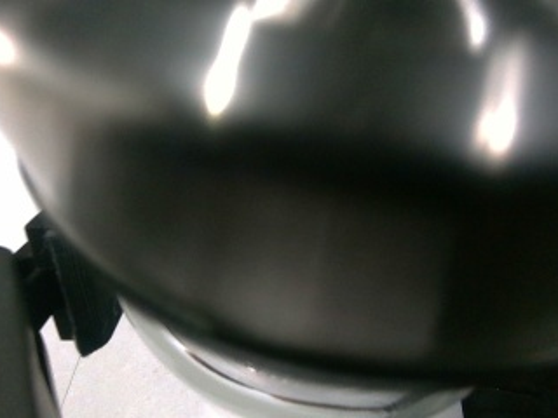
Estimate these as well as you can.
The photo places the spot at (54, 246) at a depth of 66 mm.
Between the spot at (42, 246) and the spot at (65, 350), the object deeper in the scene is the spot at (65, 350).
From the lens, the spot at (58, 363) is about 201 mm away.
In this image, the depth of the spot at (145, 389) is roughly 195 mm.
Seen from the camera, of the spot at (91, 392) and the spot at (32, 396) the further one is the spot at (91, 392).
